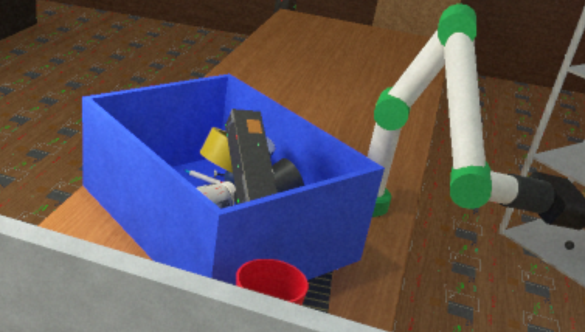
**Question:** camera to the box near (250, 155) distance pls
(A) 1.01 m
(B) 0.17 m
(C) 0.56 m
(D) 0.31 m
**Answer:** (A)

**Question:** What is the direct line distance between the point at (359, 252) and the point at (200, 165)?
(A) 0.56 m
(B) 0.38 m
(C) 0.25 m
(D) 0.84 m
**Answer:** (B)

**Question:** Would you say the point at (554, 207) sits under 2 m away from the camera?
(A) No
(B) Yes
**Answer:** (B)

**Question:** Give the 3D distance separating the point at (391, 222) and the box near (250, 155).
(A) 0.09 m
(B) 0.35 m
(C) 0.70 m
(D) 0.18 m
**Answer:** (B)

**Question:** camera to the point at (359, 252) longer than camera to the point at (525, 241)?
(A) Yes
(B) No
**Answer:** (B)

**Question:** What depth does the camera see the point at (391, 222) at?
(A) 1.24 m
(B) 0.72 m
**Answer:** (A)

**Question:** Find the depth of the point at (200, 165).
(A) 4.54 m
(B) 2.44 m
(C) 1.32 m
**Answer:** (C)

